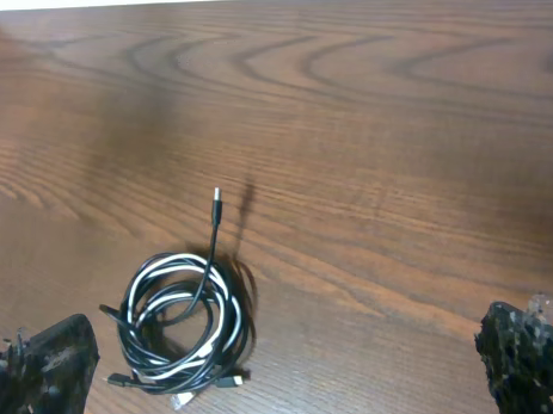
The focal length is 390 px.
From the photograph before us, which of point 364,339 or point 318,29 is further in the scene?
point 318,29

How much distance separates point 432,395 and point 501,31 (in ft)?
1.112

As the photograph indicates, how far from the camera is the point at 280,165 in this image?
405 mm

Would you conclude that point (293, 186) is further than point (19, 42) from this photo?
No

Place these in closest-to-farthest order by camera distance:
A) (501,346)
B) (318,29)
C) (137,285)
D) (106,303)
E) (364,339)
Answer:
(501,346)
(364,339)
(137,285)
(106,303)
(318,29)

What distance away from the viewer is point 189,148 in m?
0.458

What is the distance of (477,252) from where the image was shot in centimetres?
30.9

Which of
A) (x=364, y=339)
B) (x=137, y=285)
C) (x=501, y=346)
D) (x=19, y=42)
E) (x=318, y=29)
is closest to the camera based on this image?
(x=501, y=346)

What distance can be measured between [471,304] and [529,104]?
0.186 metres

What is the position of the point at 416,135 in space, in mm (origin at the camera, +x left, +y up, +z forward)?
(-132, 68, 364)

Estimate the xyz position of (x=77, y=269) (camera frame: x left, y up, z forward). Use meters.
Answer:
(0.232, -0.072, 0.449)

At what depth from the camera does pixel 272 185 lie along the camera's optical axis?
15.69 inches

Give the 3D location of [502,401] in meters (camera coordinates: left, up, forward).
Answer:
(-0.050, -0.043, 0.086)

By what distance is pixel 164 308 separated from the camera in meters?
0.388

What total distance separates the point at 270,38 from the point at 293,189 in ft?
0.696

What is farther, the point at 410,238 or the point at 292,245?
the point at 292,245

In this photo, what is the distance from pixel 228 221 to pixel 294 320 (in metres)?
0.123

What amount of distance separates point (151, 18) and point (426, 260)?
52.8 centimetres

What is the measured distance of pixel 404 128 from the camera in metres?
0.372

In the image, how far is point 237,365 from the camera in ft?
1.123

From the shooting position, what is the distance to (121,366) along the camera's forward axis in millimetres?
381

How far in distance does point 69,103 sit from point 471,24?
540mm

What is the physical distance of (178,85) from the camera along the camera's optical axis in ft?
1.660
